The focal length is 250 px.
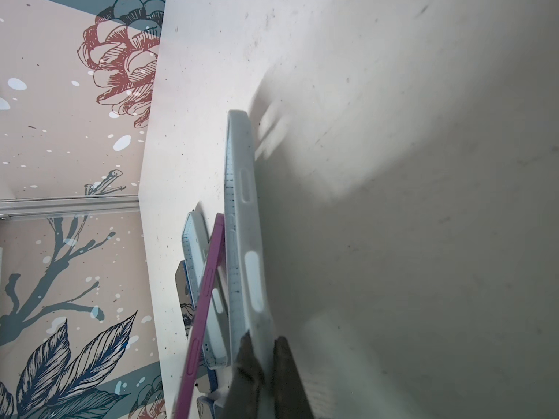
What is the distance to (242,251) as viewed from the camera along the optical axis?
0.322 feet

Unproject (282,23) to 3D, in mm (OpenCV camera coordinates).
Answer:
(1, -96, 135)

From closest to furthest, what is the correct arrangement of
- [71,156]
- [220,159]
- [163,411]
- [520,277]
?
1. [520,277]
2. [220,159]
3. [71,156]
4. [163,411]

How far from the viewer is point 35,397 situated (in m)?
0.54

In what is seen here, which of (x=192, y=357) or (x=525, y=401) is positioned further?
(x=192, y=357)

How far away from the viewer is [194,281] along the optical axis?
0.975 ft

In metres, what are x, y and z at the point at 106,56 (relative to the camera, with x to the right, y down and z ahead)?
(-0.284, -0.235, 0.387)

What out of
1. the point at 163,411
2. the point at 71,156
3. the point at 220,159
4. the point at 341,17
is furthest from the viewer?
the point at 163,411

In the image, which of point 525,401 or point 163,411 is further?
point 163,411

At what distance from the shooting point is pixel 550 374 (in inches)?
2.62

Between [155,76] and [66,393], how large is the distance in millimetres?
717

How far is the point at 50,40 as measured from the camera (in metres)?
0.34

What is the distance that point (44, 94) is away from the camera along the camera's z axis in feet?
1.35

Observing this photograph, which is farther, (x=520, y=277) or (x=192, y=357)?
(x=192, y=357)

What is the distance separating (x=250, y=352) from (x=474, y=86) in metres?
0.10

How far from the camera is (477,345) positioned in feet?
0.26

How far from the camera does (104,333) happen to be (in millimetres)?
649

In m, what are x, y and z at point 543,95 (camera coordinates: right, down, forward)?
(0.063, -0.026, 0.063)

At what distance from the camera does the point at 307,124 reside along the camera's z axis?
0.412 ft

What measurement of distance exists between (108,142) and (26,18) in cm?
26.2

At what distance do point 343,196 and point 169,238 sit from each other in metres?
0.39

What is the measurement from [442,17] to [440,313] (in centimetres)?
8.7

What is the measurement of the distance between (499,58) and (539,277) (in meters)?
0.05
